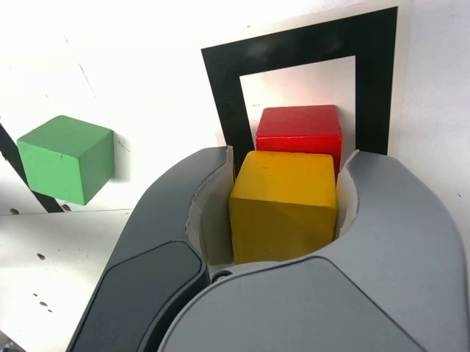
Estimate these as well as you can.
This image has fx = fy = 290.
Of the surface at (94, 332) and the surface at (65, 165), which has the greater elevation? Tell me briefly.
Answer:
It's the surface at (94, 332).
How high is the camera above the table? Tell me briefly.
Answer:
It's 6.4 in up.
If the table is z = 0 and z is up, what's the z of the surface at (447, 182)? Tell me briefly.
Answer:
It's 0.0 in up.
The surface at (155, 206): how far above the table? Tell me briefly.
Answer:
It's 4.0 in up.
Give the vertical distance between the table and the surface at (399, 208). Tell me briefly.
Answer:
It's 4.0 in up.
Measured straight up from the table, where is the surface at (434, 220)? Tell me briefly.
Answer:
Its height is 4.1 in.
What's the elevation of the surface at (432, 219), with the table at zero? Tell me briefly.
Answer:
Its height is 4.1 in.
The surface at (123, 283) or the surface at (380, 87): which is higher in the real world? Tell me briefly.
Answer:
The surface at (123, 283) is higher.
